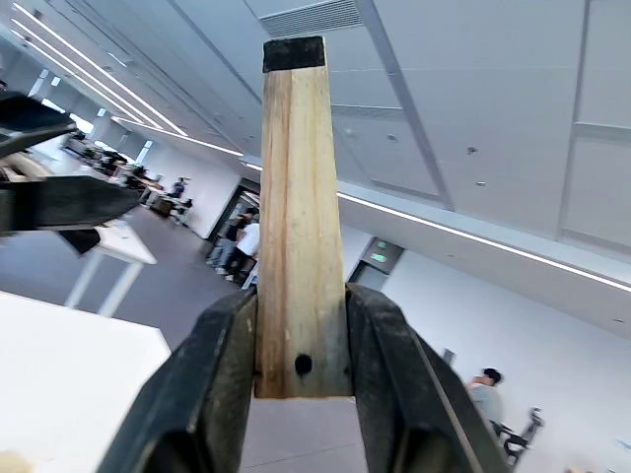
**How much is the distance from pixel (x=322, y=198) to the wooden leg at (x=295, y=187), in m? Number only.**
0.010

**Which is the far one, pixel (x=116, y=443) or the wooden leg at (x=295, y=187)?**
wooden leg at (x=295, y=187)

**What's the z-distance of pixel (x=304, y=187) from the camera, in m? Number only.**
0.104

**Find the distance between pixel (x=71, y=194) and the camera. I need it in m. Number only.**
0.161

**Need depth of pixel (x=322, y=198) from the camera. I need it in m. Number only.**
0.103

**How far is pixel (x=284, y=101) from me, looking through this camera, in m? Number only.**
0.114

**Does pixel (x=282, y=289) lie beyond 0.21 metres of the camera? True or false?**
false

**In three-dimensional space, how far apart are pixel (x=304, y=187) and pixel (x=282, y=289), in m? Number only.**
0.037

